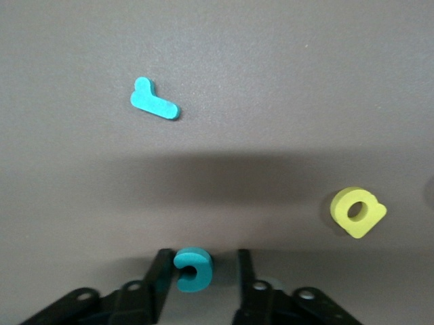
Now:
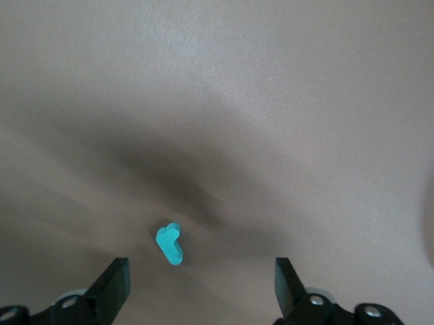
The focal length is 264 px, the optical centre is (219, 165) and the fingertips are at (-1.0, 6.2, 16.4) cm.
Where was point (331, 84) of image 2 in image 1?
out of view
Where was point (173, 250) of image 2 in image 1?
[158, 102]
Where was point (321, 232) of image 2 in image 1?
out of view
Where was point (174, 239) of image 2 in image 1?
[148, 88]
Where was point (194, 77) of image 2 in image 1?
out of view
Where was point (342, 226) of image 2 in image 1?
out of view
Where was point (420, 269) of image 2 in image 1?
out of view
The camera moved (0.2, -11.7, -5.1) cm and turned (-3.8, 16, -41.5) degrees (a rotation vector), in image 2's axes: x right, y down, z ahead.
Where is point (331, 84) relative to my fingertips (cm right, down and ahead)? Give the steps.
Match in image 1: out of view, so can't triangulate
Depth by eye ~ 16.4 cm
Right of the camera ~ 7.1 cm
Down from the camera ~ -5.1 cm
Offset = (right, down, depth) - fingertips = (7.1, -5.1, 16.4) - (-1.0, 6.2, 16.4) = (8.1, -11.3, 0.0) cm
Between the fingers? no
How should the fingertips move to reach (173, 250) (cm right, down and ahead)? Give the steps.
Match in image 1: (158, 102)
Lens distortion: small
Corrected for the turn = (158, 102) rotated by (3.8, -16, 41.5) degrees = (150, 24)
Disparity in y = 24 - 250 = -226 px
Pixels from centre = 24 - 165 = -141 px
Depth = (focal length * move down - pixels from centre * move ahead) / disparity = (264 * (-11.7) - (-141) * (-5.1)) / (-226) = (-3088.8 - 719.1) / (-226) = -3807.9 / (-226) = 16.8 cm
Right of the camera = (x - centre x) * depth / focal length = (173 - 219) * 16.8 / 264 = -2.9 cm
Down from the camera = (y - centre y) * depth / focal length = (250 - 165) * 16.8 / 264 = 5.4 cm
Offset = (right, down, depth) - fingertips = (-2.9, 5.4, 16.8) - (-1.0, 6.2, 16.4) = (-1.9, -0.8, 0.4) cm
Between the fingers? maybe
